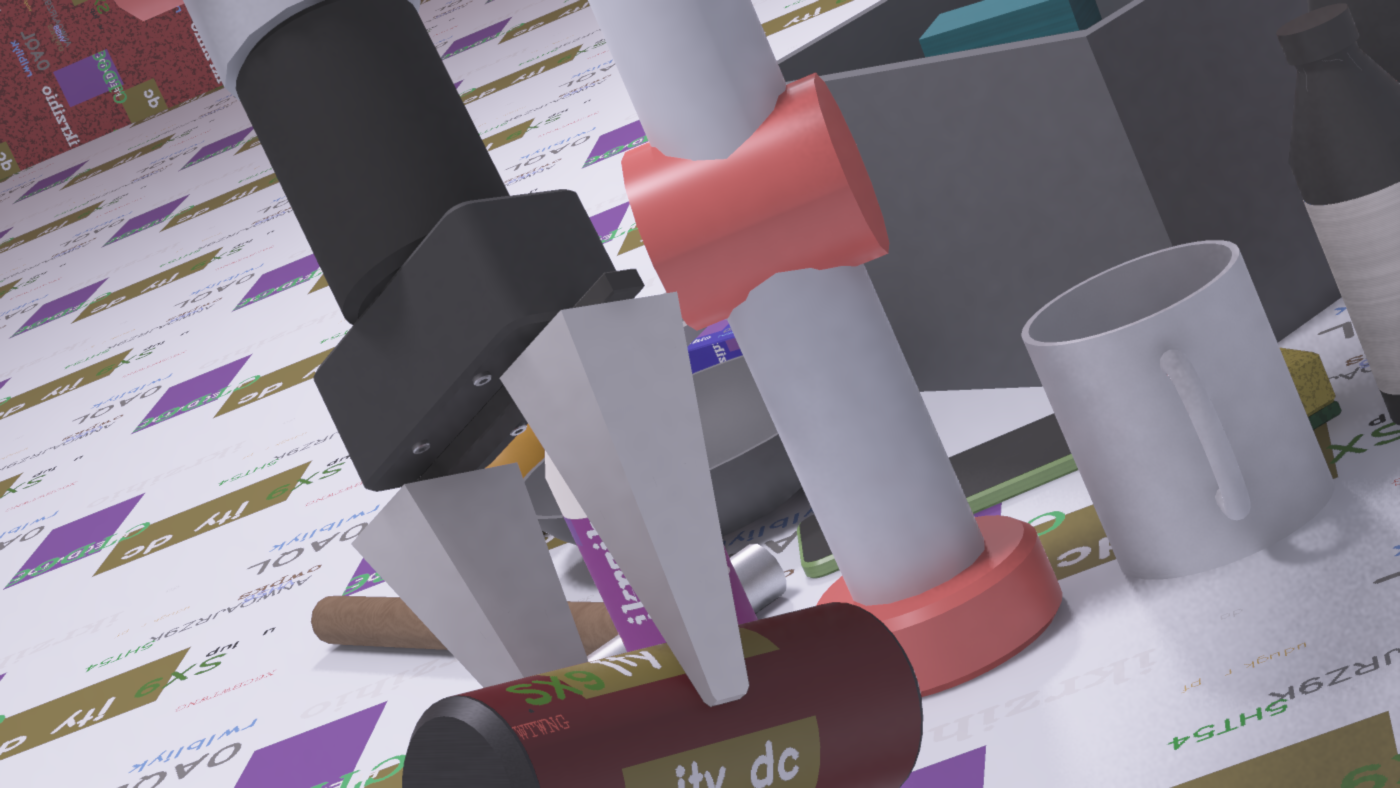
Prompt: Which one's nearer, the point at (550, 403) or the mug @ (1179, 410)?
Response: point at (550, 403)

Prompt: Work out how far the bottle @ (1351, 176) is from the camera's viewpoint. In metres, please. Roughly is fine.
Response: 1.4

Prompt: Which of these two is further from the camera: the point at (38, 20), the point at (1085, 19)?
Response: point at (38, 20)

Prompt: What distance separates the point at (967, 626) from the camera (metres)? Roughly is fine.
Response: 1.3

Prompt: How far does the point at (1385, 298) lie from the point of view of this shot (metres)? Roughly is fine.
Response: 1.4

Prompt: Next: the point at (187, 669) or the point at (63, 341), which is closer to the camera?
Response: point at (187, 669)

